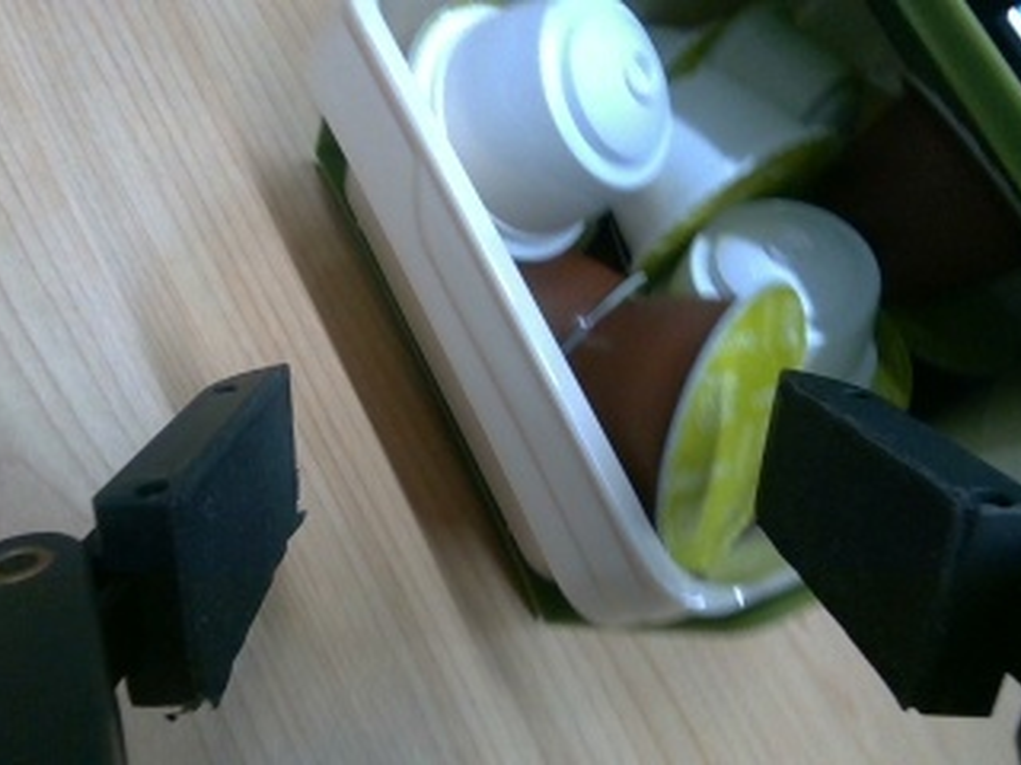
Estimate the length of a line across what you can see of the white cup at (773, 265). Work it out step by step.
Real span ≈ 3.9 cm
Endpoints: (707, 227), (873, 322)
Span in pixels = √((873 − 707)² + (322 − 227)²) = 191 px
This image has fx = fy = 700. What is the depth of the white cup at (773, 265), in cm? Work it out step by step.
Depth = focal length × real span ÷ span in pixels = 700 × 3.9 ÷ 191 = 14.3 cm
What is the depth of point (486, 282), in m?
0.119
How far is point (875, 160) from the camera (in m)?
0.142
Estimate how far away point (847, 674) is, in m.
0.269
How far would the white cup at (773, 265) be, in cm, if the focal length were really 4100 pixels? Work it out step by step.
Depth = focal length × real span ÷ span in pixels = 4100 × 3.9 ÷ 191 = 83.7 cm
